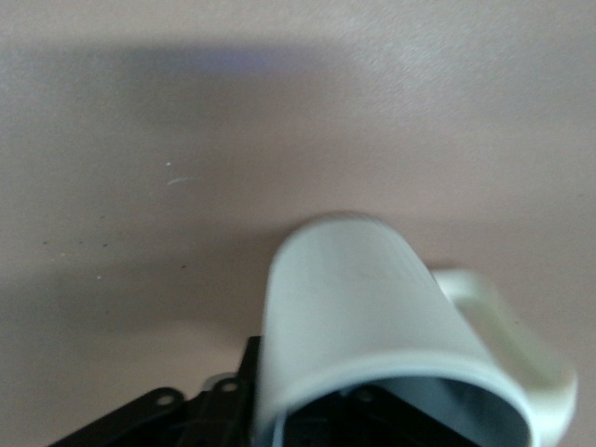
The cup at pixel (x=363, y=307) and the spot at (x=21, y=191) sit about 16.8 centimeters from each other.
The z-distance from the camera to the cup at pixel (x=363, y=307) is 12.5 centimeters.
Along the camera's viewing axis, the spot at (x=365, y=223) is 17.4 centimeters out.
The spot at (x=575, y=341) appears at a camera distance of 20.6 centimeters.
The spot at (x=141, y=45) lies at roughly 14.6 centimeters from the camera.
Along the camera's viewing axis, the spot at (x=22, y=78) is 15.1 centimeters out.
